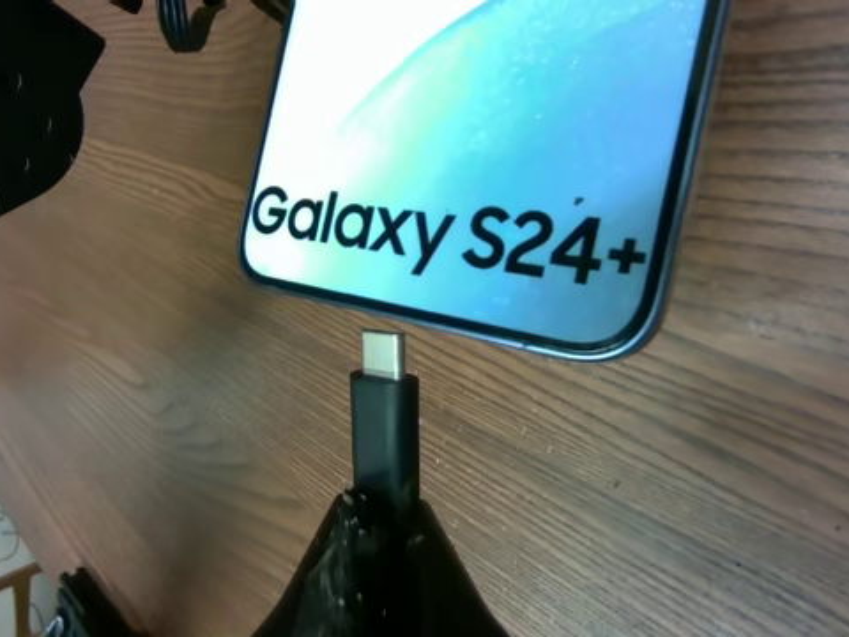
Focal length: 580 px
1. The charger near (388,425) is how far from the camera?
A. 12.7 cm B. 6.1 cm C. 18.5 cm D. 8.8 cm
D
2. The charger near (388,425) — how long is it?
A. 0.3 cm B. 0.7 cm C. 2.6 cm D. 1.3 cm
C
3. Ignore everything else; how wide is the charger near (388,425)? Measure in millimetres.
10 mm
